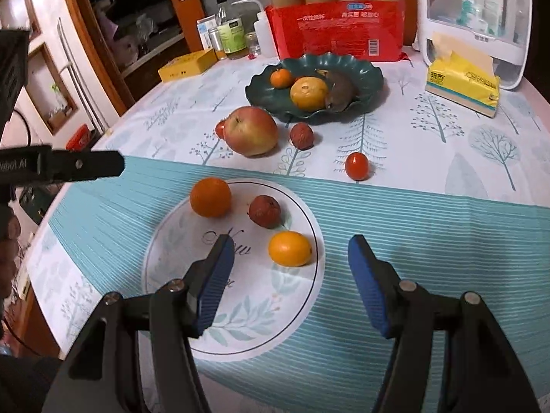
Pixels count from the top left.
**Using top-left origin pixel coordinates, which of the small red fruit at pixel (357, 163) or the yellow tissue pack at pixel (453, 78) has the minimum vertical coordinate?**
the yellow tissue pack

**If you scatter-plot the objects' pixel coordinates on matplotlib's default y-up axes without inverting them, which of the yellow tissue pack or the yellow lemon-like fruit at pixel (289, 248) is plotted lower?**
the yellow tissue pack

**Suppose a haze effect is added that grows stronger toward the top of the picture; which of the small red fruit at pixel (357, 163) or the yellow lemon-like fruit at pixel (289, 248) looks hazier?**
the small red fruit

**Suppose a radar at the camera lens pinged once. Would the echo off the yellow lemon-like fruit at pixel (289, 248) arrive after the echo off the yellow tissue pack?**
no

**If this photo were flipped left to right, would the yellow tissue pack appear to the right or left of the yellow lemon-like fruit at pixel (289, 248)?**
left

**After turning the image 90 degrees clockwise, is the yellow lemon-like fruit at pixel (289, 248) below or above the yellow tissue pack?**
above

